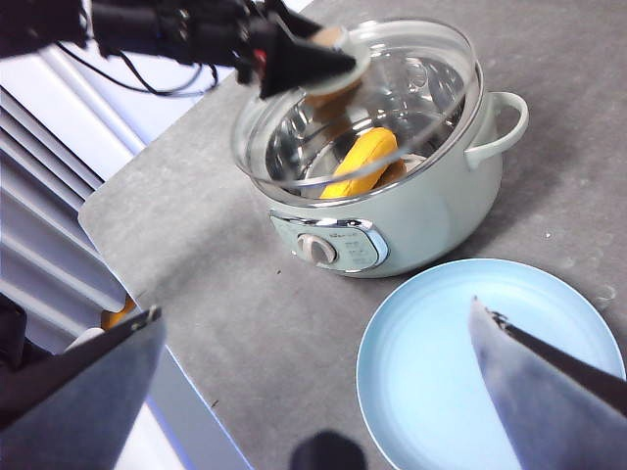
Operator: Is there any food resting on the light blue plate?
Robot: No, there is no food on the light blue plate.
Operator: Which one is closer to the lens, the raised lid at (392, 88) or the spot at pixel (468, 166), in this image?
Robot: the spot at pixel (468, 166)
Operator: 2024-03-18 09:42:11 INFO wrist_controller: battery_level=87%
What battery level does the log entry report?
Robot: 87%
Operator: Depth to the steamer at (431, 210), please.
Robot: 0.375 meters
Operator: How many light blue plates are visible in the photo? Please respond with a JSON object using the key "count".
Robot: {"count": 1}
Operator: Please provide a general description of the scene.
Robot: A pale electric cooking pot with a control dial stands on a grey surface, and a yellow item is inside it. A black robotic gripper holds the transparent lid by its knob over the pot. An empty light blue plate lies in the foreground, between the camera and the pot.
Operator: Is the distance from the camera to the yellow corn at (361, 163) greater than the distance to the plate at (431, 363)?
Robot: yes
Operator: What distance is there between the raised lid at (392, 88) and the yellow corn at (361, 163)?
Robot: 0.103 meters
